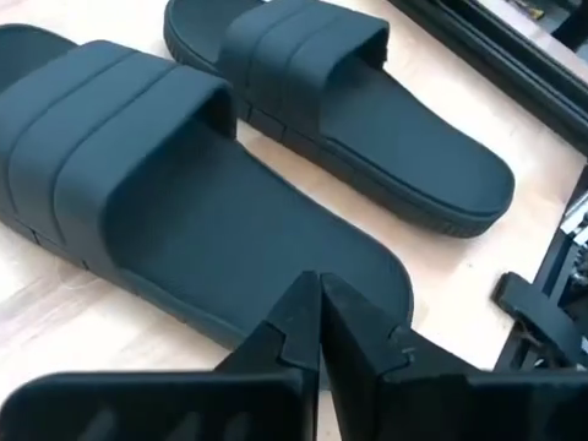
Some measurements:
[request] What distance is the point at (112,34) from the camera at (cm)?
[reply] I'd estimate 25.1cm.
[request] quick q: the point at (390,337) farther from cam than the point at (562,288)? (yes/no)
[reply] No
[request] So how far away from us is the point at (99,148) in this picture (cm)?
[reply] That's 13.9cm.
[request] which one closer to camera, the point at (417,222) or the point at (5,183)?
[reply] The nearer one is the point at (5,183).
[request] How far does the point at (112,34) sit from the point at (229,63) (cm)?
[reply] Around 9.4cm, point to point.
